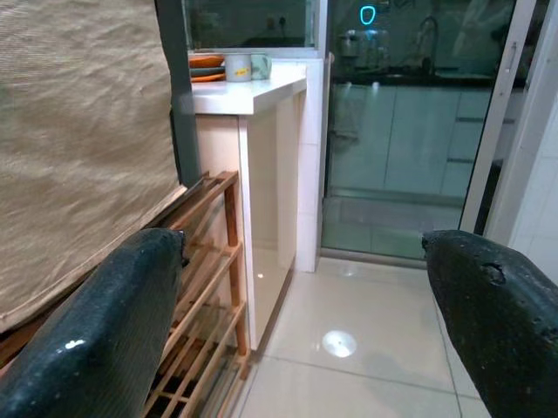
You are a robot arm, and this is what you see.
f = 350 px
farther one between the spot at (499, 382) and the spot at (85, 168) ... spot at (85, 168)
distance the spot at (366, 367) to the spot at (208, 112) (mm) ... 809
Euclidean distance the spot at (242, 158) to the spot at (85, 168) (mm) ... 413
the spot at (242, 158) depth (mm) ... 756
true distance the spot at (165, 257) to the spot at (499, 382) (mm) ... 77
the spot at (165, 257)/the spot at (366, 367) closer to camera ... spot at (165, 257)
